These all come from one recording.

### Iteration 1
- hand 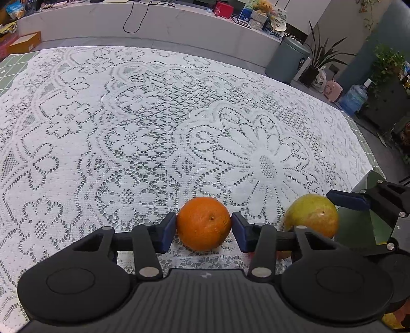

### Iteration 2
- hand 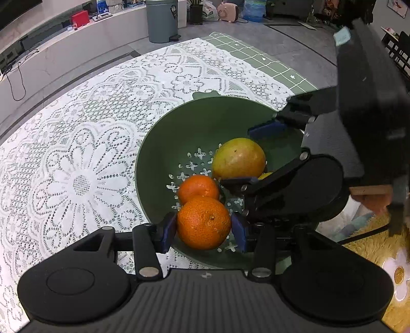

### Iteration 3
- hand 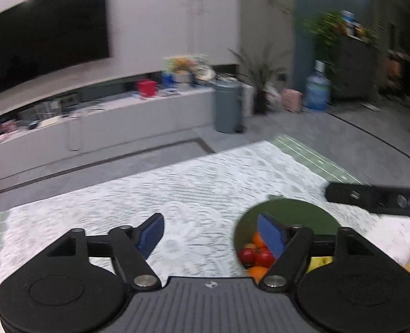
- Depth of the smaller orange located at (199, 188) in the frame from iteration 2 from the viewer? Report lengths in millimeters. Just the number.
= 208
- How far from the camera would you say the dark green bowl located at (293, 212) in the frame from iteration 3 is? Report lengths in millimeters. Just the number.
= 387
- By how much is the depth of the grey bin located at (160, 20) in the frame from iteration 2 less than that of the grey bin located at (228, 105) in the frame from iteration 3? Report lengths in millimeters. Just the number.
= 592
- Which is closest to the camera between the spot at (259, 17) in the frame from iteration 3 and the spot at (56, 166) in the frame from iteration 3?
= spot at (56, 166) in the frame from iteration 3
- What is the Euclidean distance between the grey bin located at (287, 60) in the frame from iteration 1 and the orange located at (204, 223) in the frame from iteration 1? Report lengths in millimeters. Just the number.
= 1586
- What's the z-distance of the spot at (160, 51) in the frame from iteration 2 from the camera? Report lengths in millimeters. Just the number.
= 432
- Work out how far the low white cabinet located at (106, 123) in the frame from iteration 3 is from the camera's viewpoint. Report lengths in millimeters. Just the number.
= 1568
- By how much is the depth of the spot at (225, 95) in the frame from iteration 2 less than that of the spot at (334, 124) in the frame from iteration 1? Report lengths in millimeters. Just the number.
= 82
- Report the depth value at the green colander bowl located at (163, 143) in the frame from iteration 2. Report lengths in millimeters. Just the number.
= 216
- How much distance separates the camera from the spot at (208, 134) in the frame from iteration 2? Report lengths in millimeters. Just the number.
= 260
